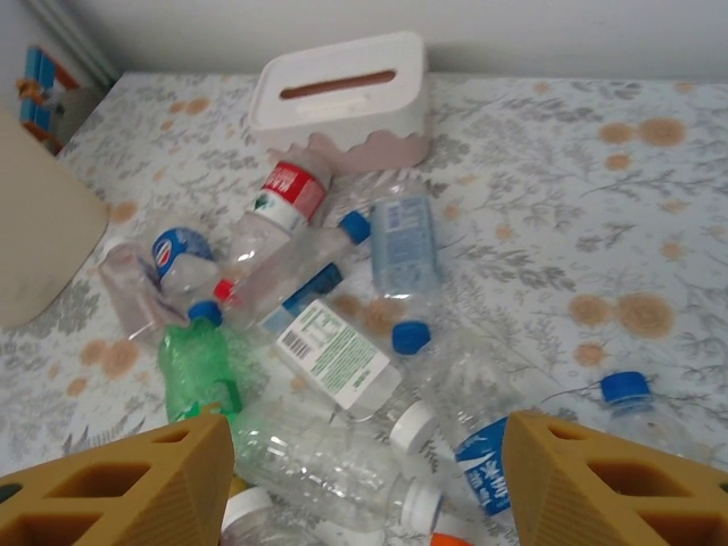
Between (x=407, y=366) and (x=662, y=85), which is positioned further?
(x=662, y=85)

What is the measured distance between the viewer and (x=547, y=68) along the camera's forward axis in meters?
0.555

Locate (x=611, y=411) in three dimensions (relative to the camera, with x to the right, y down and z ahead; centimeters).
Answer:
(17.1, 9.7, 30.8)

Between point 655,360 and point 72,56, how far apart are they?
972mm

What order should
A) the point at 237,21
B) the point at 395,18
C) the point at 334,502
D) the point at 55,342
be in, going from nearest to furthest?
the point at 334,502, the point at 55,342, the point at 395,18, the point at 237,21

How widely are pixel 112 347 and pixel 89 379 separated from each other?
39mm

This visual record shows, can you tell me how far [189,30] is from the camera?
71.7 cm

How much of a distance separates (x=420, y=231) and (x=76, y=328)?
0.419m

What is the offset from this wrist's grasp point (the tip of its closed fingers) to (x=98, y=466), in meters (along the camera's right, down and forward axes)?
(-0.043, -0.003, -0.023)

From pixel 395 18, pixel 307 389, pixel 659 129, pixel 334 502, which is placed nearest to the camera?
pixel 334 502

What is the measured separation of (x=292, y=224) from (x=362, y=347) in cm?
15.4

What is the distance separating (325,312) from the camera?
1.280 ft

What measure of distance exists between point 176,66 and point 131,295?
0.554 meters

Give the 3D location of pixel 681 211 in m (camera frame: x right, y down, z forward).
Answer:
(0.280, -0.054, 0.392)

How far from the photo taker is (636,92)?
0.469 meters

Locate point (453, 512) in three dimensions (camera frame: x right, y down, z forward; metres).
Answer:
(0.063, 0.173, 0.321)

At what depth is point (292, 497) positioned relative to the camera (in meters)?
0.348

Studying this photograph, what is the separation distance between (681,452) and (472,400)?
0.440 feet

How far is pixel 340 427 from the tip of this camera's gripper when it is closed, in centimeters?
27.1

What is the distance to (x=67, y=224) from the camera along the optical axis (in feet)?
1.783

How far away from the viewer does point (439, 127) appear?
521mm

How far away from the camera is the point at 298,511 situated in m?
0.354

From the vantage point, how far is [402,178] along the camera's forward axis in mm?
498

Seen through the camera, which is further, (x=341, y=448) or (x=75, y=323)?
(x=75, y=323)

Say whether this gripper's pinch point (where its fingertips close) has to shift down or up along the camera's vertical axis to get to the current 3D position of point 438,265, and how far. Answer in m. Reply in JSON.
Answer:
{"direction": "up", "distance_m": 0.040}

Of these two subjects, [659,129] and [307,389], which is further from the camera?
[659,129]

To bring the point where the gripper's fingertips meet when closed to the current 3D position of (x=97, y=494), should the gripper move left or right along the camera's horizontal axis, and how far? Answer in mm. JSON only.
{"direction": "left", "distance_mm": 44}
